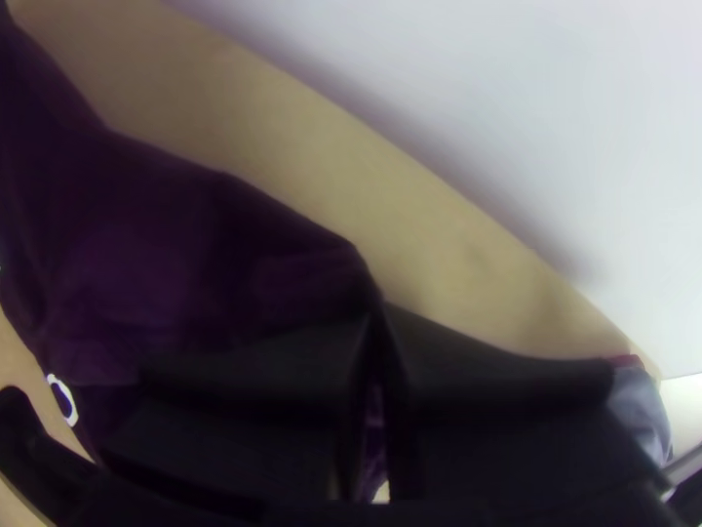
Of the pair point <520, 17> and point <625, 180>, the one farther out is point <625, 180>.
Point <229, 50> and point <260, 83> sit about 5.6 centimeters from each other.
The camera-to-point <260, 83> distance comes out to 23.9 centimeters.
